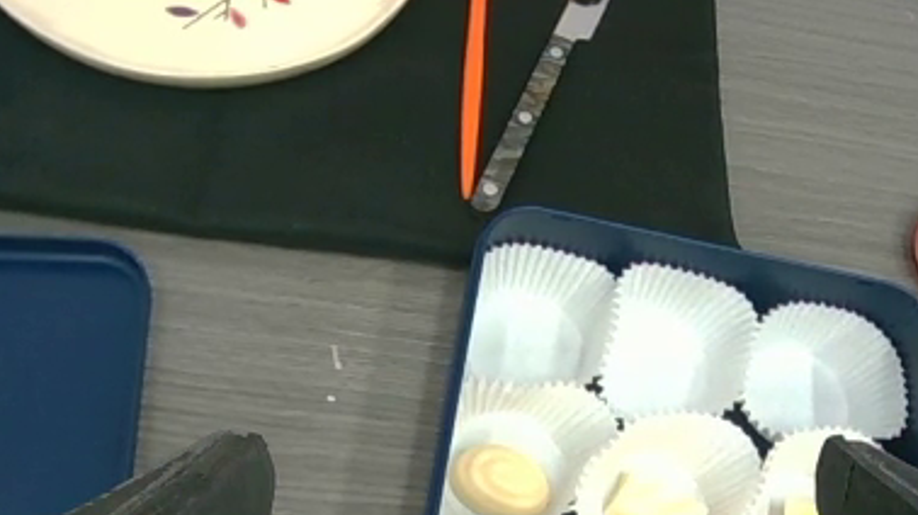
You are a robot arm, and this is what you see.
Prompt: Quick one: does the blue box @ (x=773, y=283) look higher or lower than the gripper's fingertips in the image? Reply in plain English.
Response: The blue box @ (x=773, y=283) is higher in the image.

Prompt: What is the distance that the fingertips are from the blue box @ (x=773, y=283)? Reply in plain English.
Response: Distance from the claw tips to the blue box @ (x=773, y=283) is estimated at 25.5 cm.

